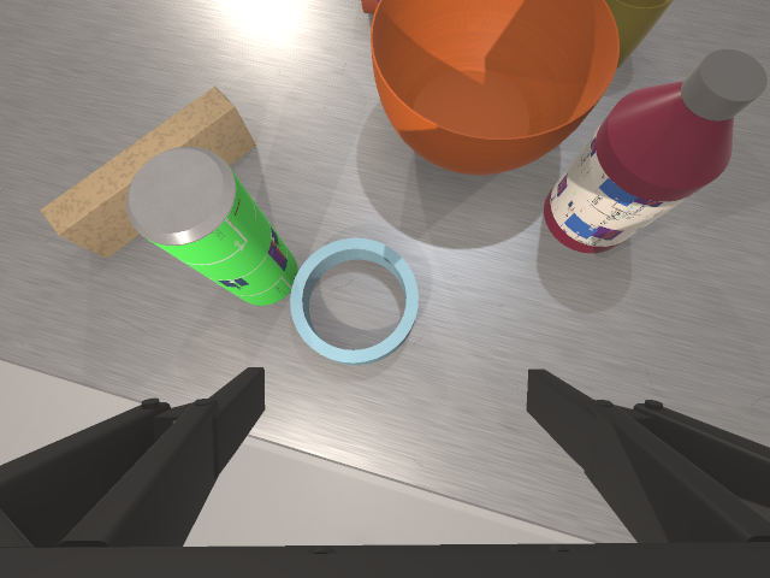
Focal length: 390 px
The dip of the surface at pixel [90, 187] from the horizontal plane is 0°.
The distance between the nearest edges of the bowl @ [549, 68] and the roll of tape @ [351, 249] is 7.2 cm.
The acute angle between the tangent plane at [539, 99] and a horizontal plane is 48°.
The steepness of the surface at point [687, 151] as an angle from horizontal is 53°.
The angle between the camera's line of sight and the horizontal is 74°.
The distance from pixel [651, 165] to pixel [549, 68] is 16.6 cm.
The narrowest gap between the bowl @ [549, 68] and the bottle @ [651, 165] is 1.1 cm.
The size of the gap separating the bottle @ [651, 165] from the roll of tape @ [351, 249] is 12.2 cm.
